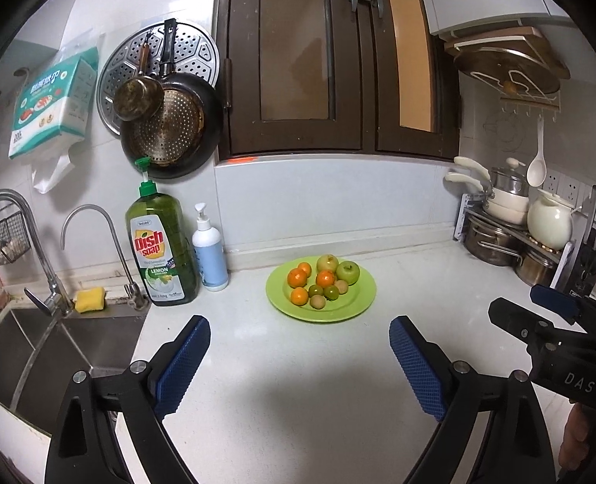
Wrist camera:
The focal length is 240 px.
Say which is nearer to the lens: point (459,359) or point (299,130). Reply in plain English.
Point (459,359) is closer to the camera.
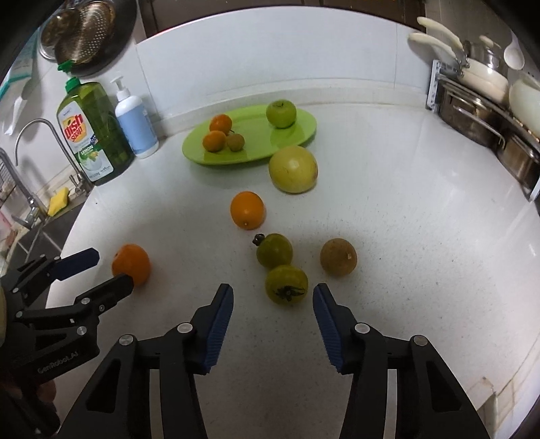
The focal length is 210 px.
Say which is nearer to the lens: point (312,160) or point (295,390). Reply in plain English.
Point (295,390) is closer to the camera.
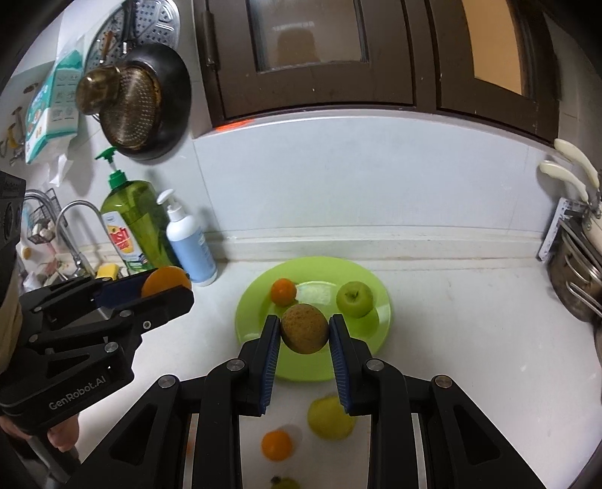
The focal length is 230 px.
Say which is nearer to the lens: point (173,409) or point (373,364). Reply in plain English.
Point (173,409) is closer to the camera.
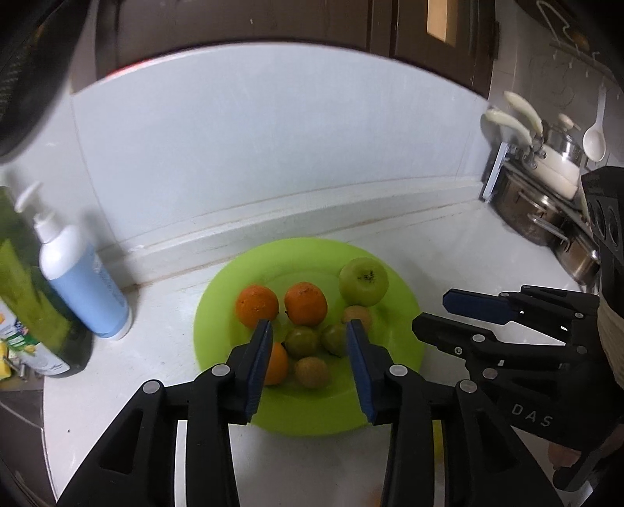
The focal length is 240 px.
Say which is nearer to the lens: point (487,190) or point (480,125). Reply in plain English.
Point (480,125) is closer to the camera.
